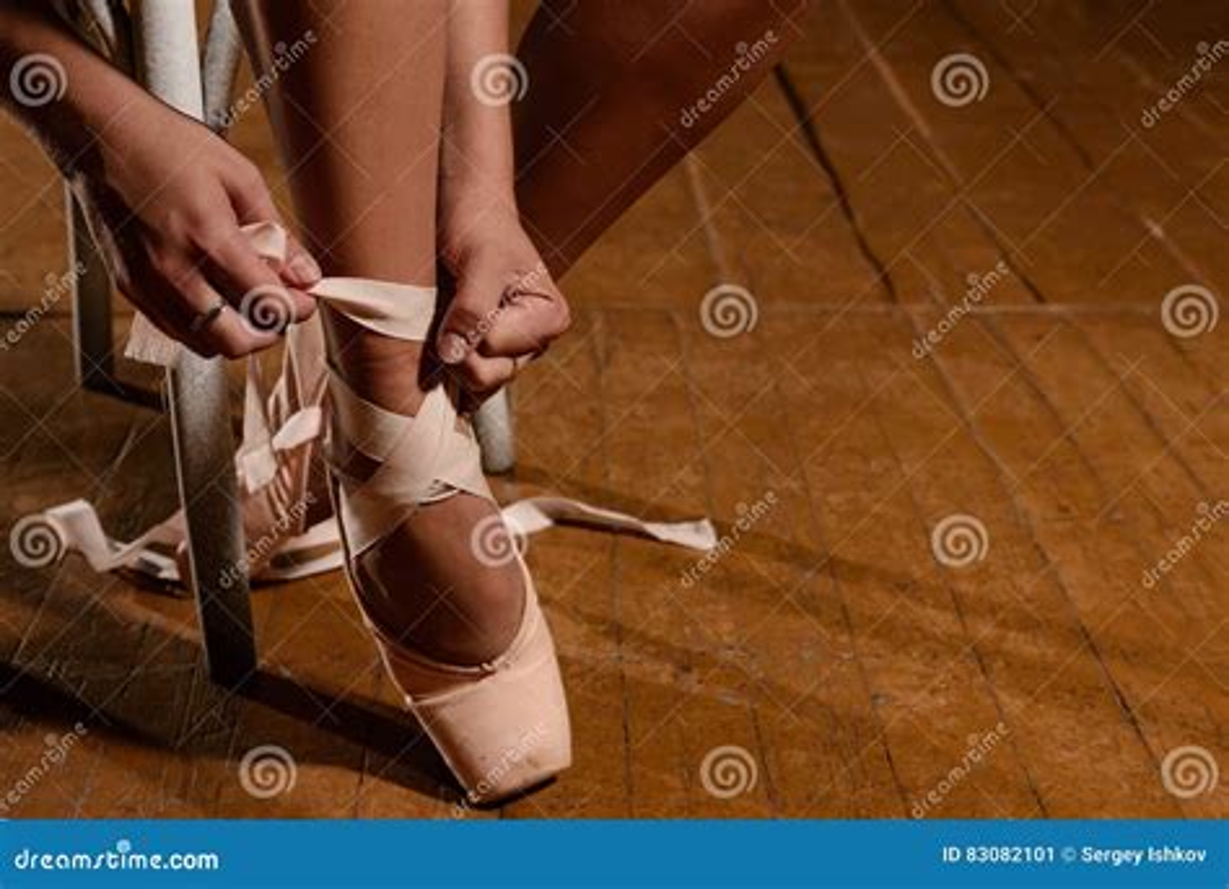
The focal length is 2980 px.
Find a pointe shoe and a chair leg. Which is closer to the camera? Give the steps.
Pointe shoe: at (372, 501), depth ≈ 147.2 cm
Chair leg: at (89, 304), depth ≈ 187.2 cm
Comparison: 147.2 < 187.2
Closer: pointe shoe
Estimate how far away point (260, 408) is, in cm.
171.3
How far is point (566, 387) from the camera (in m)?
1.92
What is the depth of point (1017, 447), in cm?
185.7
